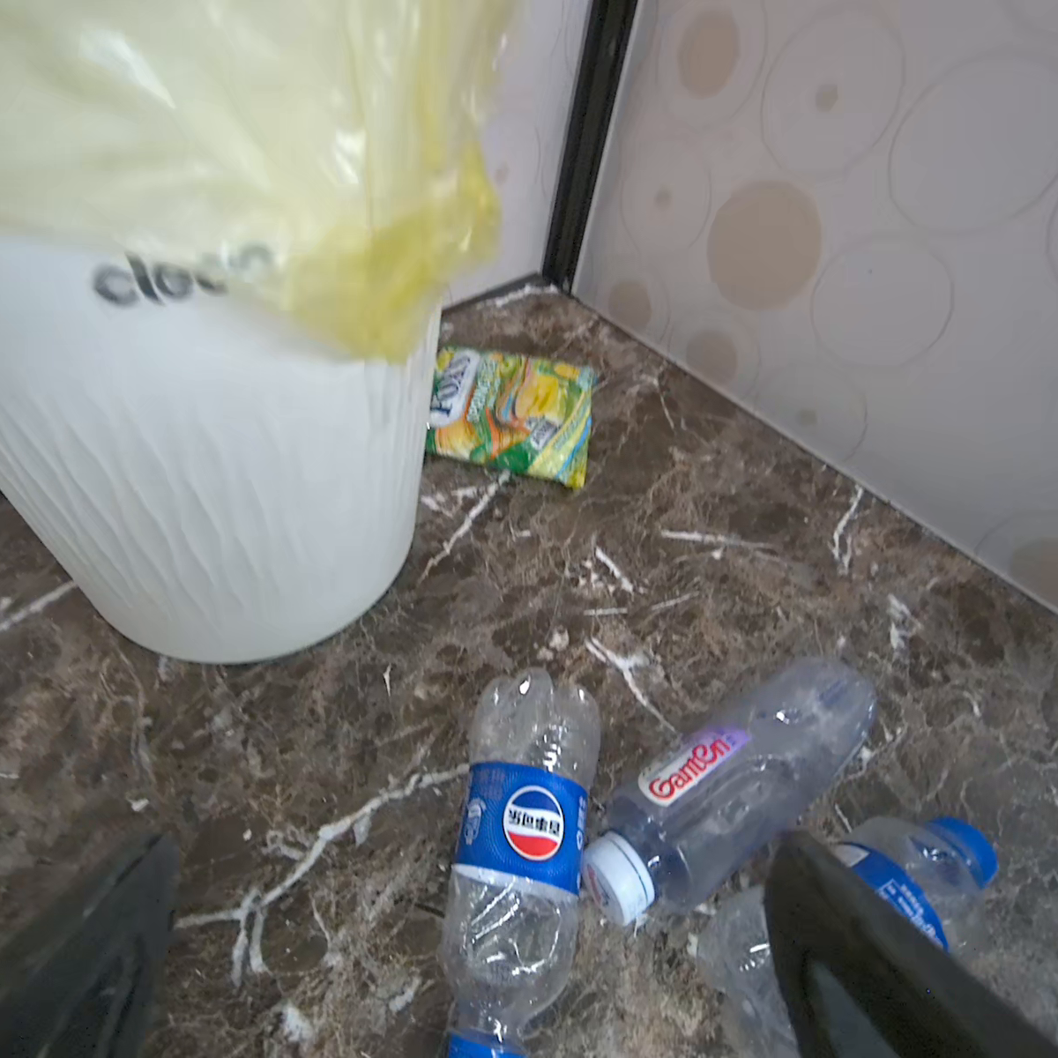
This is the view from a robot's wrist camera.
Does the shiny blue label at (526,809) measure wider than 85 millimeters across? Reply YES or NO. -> NO
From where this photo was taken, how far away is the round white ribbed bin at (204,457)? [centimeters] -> 22.1 centimeters
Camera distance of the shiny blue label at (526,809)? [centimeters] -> 25.5 centimeters
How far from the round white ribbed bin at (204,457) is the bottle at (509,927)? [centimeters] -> 21.1 centimeters
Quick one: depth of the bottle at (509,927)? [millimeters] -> 239 millimeters
